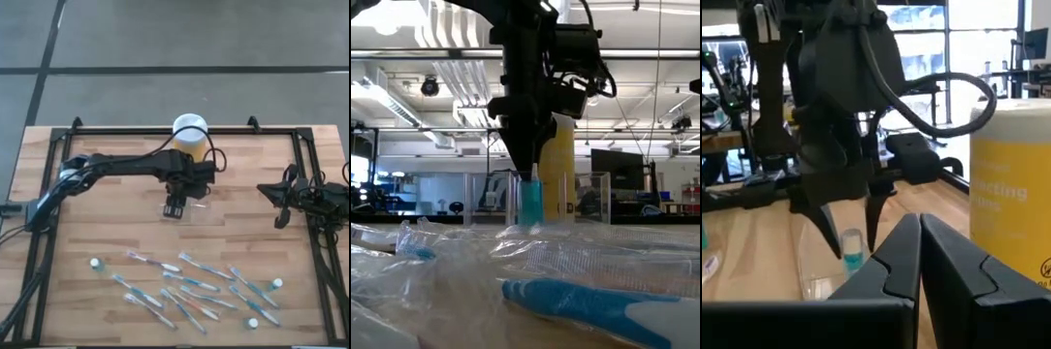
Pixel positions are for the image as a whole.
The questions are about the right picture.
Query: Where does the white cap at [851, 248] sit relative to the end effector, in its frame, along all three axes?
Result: The arm brings its fingertips to the white cap at [851, 248] by translating the gripper 5.3 centimeters left, 13.9 centimeters down and 20.4 centimeters forward.
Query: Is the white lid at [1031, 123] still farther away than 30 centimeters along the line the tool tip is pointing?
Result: nope
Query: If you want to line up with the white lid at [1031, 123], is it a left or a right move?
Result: Relative to the gripper, the white lid at [1031, 123] is on the right.
